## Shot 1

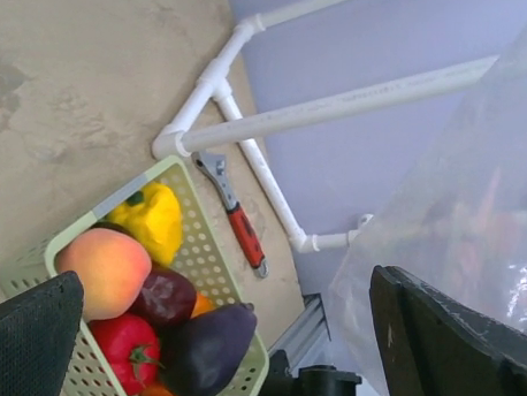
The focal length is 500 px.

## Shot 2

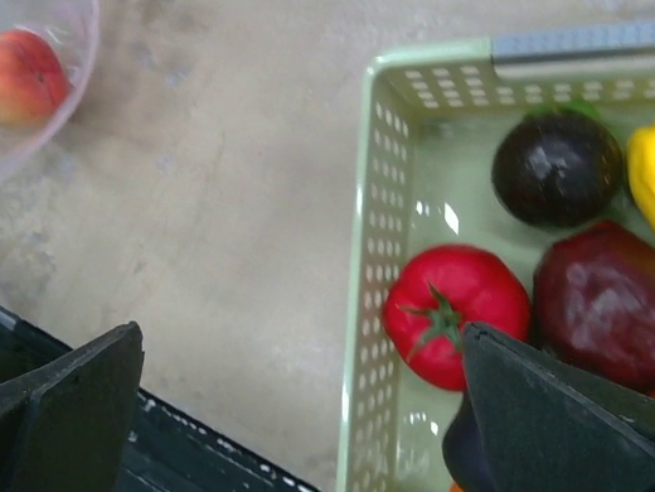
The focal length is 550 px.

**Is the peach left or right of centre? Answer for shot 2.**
left

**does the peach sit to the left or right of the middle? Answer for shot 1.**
left

